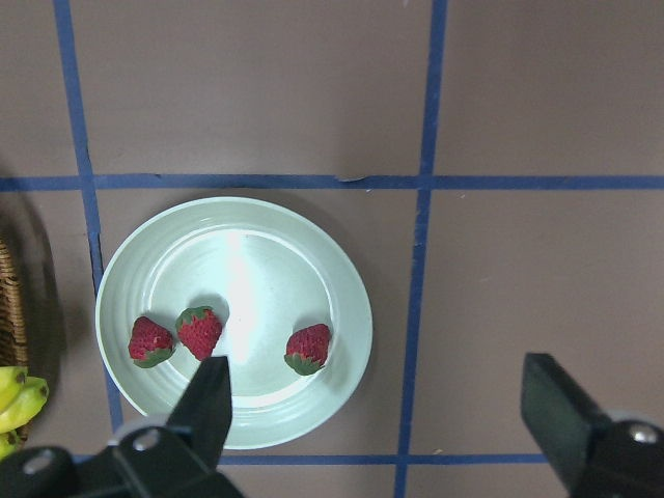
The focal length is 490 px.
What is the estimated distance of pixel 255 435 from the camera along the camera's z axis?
1.246ft

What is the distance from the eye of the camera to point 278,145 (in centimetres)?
33.4

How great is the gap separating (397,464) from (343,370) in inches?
4.45

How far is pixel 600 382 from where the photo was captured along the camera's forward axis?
0.39 m

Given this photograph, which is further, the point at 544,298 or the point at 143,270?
the point at 544,298

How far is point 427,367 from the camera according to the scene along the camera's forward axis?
0.39m

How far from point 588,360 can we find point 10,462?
39.7 cm

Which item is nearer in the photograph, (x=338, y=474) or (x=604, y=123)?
(x=604, y=123)

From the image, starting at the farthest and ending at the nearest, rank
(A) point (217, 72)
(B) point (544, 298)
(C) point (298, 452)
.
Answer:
(C) point (298, 452) > (B) point (544, 298) > (A) point (217, 72)

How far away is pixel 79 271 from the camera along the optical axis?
0.36 m

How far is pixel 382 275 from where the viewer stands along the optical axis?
363mm

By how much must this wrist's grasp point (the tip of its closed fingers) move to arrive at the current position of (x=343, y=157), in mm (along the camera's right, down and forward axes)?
(-9, -102, 178)

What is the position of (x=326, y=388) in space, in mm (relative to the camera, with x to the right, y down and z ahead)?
(-11, 108, 373)

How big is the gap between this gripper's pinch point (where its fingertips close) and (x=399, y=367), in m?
0.24

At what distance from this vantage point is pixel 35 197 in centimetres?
34.2

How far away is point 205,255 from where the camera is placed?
34.8cm

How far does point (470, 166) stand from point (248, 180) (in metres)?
0.16

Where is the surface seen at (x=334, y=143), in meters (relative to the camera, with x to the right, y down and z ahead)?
(-0.004, -0.072, 0.335)

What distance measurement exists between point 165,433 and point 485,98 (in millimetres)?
297

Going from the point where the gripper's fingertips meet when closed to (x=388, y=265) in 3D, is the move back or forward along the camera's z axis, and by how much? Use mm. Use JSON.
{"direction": "forward", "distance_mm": 202}

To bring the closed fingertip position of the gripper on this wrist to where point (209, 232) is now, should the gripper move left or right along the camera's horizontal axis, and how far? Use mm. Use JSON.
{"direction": "left", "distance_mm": 103}

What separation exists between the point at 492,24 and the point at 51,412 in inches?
17.42

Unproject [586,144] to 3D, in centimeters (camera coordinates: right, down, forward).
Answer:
(17.2, -7.2, 33.8)

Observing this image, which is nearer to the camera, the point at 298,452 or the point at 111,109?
the point at 111,109

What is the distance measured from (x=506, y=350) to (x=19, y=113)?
0.39 meters

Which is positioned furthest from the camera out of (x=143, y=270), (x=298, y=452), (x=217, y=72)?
(x=298, y=452)

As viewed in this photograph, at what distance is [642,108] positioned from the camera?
0.33 metres
